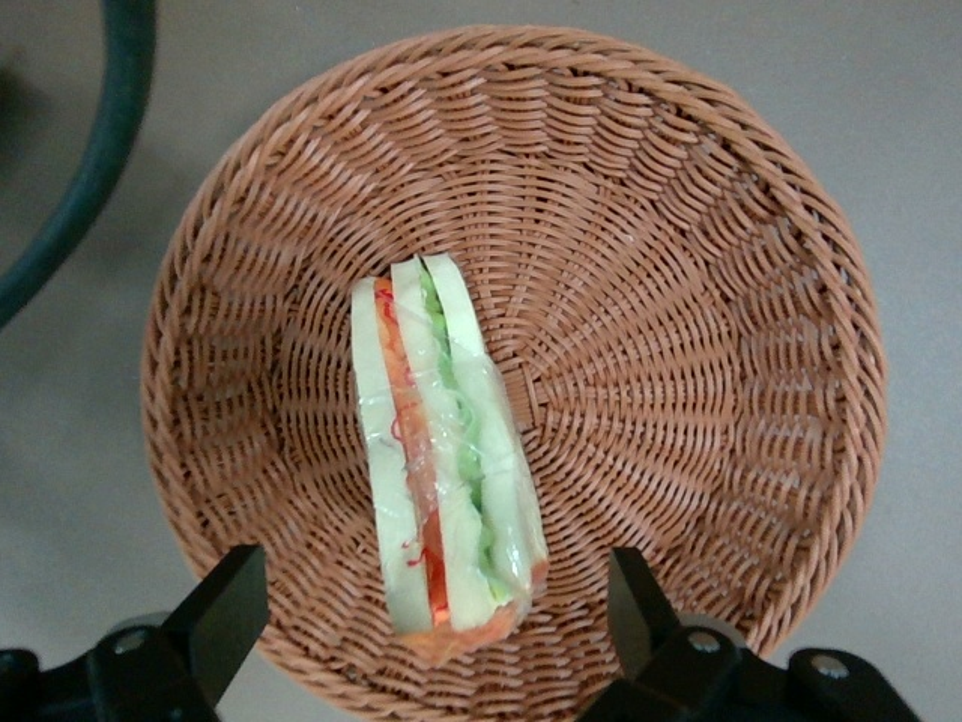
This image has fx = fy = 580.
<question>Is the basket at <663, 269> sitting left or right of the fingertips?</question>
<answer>Right.</answer>
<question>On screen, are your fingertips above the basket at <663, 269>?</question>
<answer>No.</answer>
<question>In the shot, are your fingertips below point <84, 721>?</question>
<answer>No.</answer>
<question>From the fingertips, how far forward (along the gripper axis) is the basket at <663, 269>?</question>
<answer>10.6cm.</answer>
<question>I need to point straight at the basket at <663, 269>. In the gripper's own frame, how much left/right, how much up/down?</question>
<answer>9.1cm right, then 7.9cm up.</answer>
